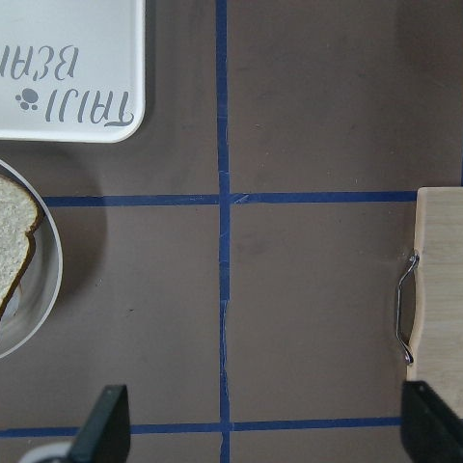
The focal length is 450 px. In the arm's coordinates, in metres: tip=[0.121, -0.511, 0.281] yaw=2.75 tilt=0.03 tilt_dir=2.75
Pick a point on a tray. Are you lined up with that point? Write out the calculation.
Tray: pixel (28, 69)
Spot straight below the gripper: (233, 264)
Gap right in the image ≈ -0.184 m
Gap up in the image ≈ 0.186 m
Image right, in the arm's axes = (cos(yaw), sin(yaw)) = (cos(2.75), sin(2.75)) = (-0.924, 0.382)
Image up, in the arm's axes = (-sin(yaw), cos(yaw)) = (-0.382, -0.924)
Move = gap right * image right + gap up * image up = -0.184 * (-0.924, 0.382) + 0.186 * (-0.382, -0.924) = (0.099, -0.242) m
New position = tip + move = (0.121, -0.511) + (0.099, -0.242) = (0.220, -0.753) m
Distance to move = sqrt(0.099^2 + (-0.242)^2) = 0.261 m
Lined up (within 0.02 m)? 0.261 >= 0.02, so no
